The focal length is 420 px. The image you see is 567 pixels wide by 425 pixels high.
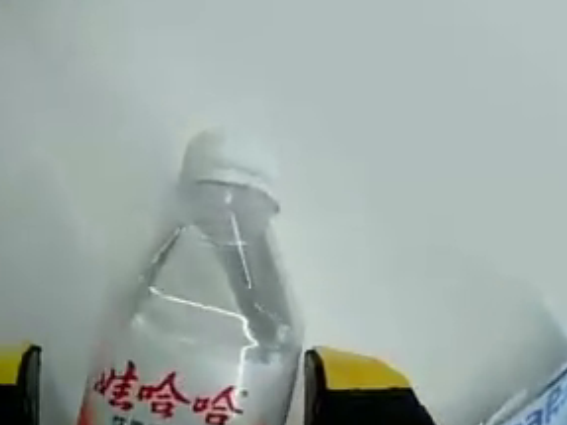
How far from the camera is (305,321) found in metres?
0.149

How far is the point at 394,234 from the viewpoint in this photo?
165 mm

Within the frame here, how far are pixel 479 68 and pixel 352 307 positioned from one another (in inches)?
5.89

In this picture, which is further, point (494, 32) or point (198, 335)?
point (494, 32)

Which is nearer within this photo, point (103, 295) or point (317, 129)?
point (103, 295)

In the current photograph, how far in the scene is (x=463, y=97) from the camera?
196 mm

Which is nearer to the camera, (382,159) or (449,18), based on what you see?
(382,159)

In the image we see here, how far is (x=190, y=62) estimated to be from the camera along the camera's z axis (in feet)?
0.601

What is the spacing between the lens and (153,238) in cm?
15.1

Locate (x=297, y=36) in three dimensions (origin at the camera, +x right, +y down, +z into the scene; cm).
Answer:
(1.0, -8.6, 19.6)

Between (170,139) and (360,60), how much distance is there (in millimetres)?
101

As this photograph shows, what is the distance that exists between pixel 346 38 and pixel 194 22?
0.079m

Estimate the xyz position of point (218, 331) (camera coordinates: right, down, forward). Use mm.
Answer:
(-14, 28, 93)

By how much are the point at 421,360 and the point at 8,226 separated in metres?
0.173

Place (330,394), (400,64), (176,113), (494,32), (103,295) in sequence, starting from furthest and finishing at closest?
(494,32), (400,64), (176,113), (103,295), (330,394)

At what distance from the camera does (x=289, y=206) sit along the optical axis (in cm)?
16.3

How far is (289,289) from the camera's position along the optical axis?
0.152 meters

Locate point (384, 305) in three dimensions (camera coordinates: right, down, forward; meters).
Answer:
(0.040, 0.035, 0.154)

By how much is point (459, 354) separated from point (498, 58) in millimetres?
164

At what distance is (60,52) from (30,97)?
31 millimetres

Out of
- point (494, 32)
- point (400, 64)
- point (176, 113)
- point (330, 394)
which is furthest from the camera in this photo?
point (494, 32)

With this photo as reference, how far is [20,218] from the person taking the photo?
146mm

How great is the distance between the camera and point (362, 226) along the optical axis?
6.48 inches
